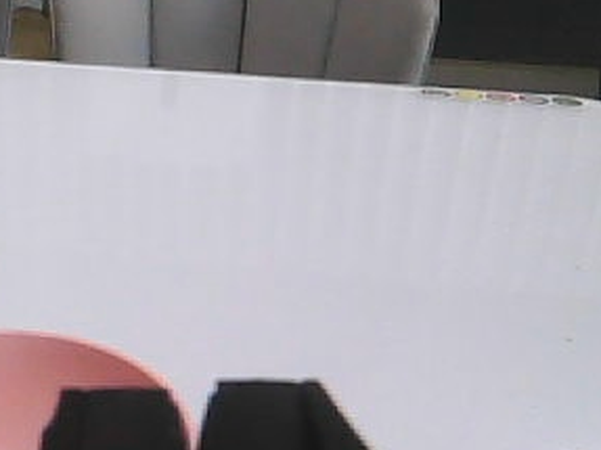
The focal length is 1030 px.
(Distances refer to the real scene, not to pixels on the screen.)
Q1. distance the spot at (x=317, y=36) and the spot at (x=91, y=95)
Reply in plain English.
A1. 54.4 centimeters

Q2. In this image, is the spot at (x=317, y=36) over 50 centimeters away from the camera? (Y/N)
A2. Y.

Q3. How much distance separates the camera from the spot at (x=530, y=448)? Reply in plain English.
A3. Estimated at 46.0 centimeters.

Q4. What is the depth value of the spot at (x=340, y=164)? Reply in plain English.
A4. That's 74.0 centimeters.

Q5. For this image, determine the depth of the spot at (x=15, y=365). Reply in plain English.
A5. Roughly 37.3 centimeters from the viewpoint.

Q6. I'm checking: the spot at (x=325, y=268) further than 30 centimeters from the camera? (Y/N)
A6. Y.

